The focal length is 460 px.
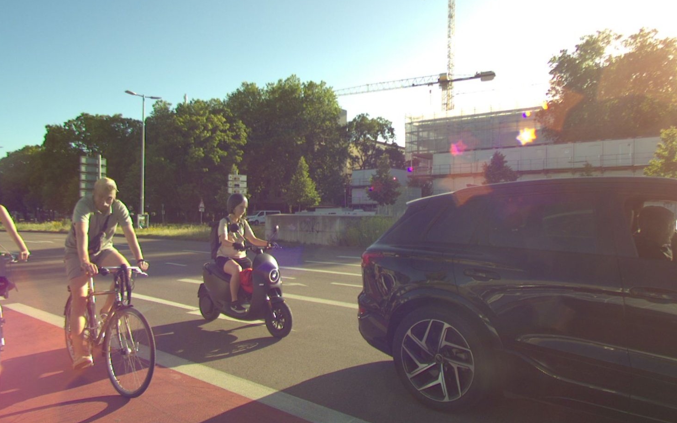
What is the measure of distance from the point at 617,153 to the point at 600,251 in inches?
1880

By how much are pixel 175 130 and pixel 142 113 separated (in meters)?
36.7

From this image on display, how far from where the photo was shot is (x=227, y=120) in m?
69.9

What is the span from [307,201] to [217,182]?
26.2 meters

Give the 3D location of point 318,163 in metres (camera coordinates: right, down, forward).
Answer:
(-3.60, -8.01, 79.55)

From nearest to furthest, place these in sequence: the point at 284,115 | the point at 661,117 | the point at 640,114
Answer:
1. the point at 661,117
2. the point at 640,114
3. the point at 284,115

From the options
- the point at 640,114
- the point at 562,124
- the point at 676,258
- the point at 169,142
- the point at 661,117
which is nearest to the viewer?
the point at 676,258

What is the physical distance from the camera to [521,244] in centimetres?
314

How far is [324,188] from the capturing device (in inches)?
3073

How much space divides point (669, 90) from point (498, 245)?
55.2 m

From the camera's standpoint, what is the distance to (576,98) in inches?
2097

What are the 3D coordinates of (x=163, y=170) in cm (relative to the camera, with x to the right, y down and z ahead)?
(-2319, -522, 5989)

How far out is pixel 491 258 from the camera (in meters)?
3.11

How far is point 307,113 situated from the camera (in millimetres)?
78781

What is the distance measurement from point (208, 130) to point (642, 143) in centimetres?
4909

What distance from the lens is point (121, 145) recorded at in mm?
74556

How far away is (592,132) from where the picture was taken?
2041 inches

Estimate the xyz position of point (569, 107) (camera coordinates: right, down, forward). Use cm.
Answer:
(2635, -1160, 5375)

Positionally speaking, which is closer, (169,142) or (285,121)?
(169,142)

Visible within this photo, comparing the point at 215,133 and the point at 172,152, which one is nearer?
the point at 172,152

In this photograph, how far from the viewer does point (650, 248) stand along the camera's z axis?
9.31 feet

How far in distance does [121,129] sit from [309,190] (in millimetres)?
49124

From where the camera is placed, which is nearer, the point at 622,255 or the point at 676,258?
the point at 676,258
